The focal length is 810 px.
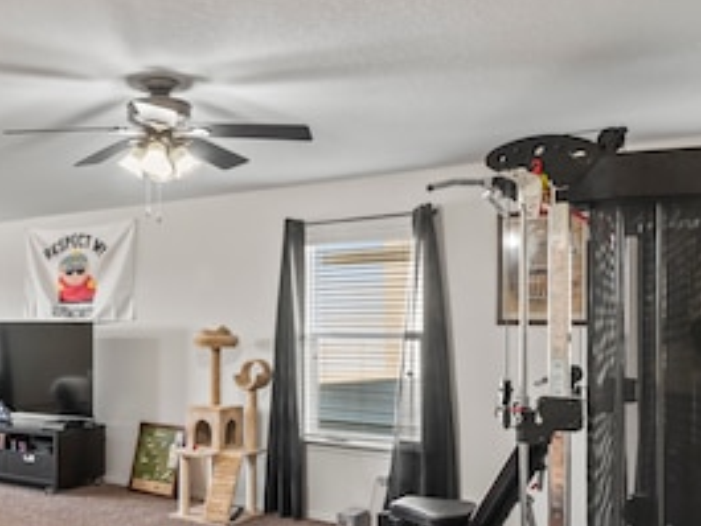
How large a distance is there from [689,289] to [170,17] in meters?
1.99

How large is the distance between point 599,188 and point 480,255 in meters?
2.27

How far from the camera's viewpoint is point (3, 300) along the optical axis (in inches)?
287

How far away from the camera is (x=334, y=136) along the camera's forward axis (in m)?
4.45

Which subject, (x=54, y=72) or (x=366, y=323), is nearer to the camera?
(x=54, y=72)

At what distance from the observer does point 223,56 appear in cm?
314

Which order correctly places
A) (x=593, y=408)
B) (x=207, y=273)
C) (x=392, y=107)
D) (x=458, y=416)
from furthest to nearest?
(x=207, y=273), (x=458, y=416), (x=392, y=107), (x=593, y=408)

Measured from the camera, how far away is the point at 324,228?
19.0ft

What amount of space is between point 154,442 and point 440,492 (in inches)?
95.2

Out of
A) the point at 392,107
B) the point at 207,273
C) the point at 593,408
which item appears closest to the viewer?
the point at 593,408

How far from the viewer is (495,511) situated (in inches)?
153

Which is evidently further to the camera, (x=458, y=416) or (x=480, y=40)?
(x=458, y=416)

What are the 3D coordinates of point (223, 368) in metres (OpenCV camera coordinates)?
(-0.99, 0.82, 6.08)

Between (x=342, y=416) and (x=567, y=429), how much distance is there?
2.81m

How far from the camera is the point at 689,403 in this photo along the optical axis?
9.81ft

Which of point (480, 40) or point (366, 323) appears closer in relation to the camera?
point (480, 40)

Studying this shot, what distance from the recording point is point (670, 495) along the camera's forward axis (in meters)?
2.97

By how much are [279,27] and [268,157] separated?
2.02 meters

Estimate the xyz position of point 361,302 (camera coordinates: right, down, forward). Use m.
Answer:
(0.04, 0.29, 5.69)

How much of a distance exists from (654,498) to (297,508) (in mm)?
3094

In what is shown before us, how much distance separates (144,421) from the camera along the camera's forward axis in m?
6.40

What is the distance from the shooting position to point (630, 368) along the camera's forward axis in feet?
9.99

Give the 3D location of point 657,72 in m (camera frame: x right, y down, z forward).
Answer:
(1.18, -0.75, 3.63)
